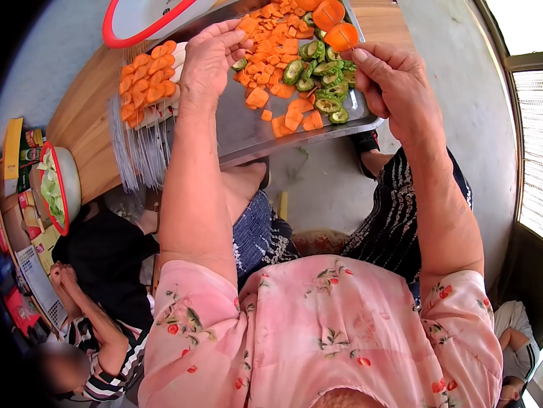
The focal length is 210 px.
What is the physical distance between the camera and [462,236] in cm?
15.9

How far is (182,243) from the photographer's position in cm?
21.4

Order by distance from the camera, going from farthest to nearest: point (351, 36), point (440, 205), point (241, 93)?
point (241, 93) > point (440, 205) > point (351, 36)

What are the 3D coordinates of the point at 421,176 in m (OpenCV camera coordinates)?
(0.153, -0.028, 0.173)

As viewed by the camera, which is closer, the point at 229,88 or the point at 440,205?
the point at 440,205

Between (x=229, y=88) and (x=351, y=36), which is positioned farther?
(x=229, y=88)

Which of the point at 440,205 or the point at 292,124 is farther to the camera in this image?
the point at 292,124

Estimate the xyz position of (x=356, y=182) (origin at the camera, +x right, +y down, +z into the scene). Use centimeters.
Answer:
(28.7, -7.3, 66.7)

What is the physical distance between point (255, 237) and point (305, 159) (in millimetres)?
416

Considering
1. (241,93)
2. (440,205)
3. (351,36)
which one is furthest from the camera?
(241,93)

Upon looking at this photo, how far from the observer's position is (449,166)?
143 millimetres

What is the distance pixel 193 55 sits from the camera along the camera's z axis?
0.600 ft

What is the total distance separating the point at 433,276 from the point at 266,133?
1.180 feet

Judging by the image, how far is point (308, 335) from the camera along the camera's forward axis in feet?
0.67

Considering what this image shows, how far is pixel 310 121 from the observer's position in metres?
0.34

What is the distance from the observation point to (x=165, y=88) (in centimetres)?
29.0

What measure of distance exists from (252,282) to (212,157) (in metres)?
0.19

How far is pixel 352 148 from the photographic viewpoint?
614 millimetres

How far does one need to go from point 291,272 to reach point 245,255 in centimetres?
7.5

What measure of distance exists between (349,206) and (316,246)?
1.074 feet

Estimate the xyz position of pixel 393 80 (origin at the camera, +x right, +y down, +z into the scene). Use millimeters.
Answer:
(99, -106, 131)

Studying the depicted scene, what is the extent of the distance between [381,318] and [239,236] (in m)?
0.22

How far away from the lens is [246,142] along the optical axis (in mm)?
392
